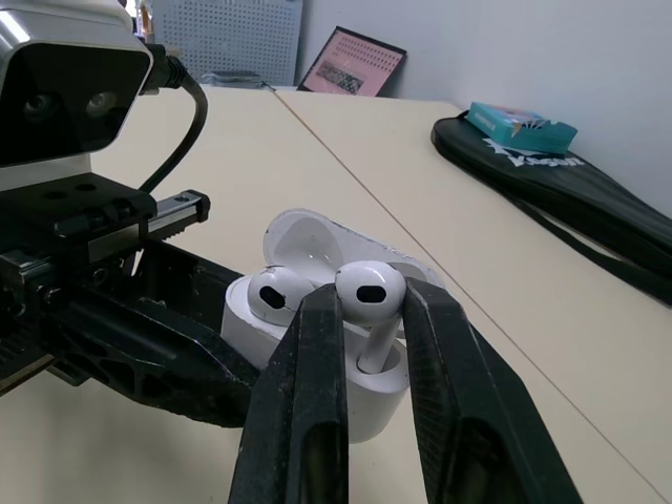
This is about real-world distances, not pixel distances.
Next, the distance between pixel 32,111 and pixel 363,270. 9.1 cm.
Next, the distance between pixel 434,249 and pixel 101,488. 31.8 cm.
Next, the distance between pixel 265,315 and pixel 421,447. 5.0 cm.
i need the depth for pixel 265,315 10.5 cm.
Is it the case that pixel 101,488 lies farther from the camera than pixel 434,249? Write 1 for yes and 0 for no. 0
